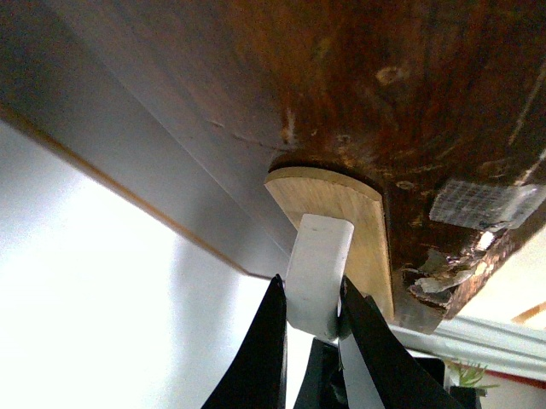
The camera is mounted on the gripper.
1. If I'm looking through this camera, how far away is pixel 343,168?
That's 6.9cm.
2. Work out which of pixel 33,276 and pixel 420,271 is closer to the camera.
Pixel 420,271 is in front.
3. If I'm looking through this camera, how far away is pixel 426,174?
About 6.1cm from the camera.
4. What is the true 3D distance from pixel 343,168 to pixel 33,276?
It comes to 18.3cm.
5. Work out how far pixel 420,271 is from pixel 274,379.
7.0cm
6. distance from camera to pixel 274,379?
Approximately 6.5cm.
7. So how far away from us is pixel 432,388 in this picture?
It's roughly 6.3cm from the lens.
